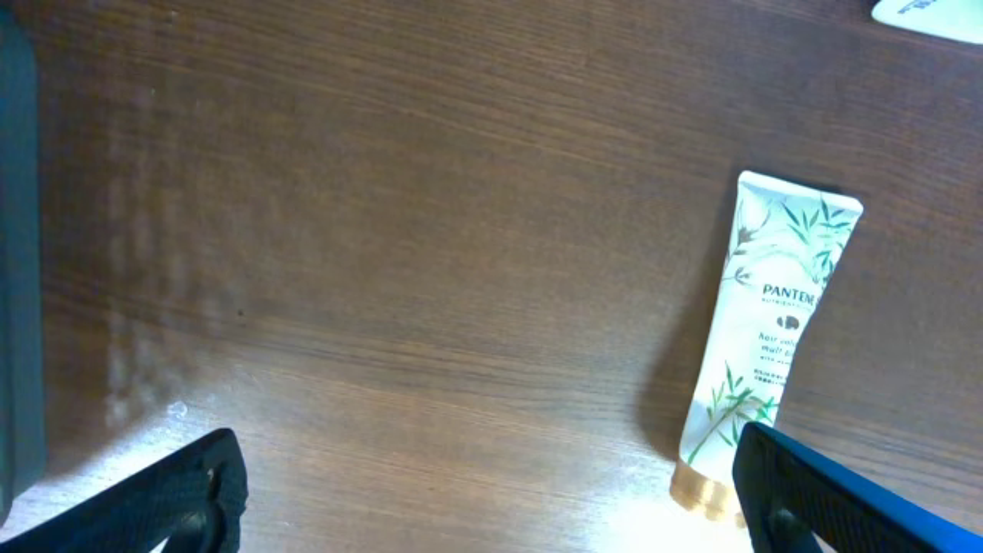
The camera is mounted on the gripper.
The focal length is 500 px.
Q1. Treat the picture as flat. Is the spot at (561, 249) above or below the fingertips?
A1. above

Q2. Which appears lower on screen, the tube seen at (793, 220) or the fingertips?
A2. the fingertips

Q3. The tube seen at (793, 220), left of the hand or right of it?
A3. right

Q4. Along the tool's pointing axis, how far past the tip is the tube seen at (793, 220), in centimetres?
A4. 21.2 cm

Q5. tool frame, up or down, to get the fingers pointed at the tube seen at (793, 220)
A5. down

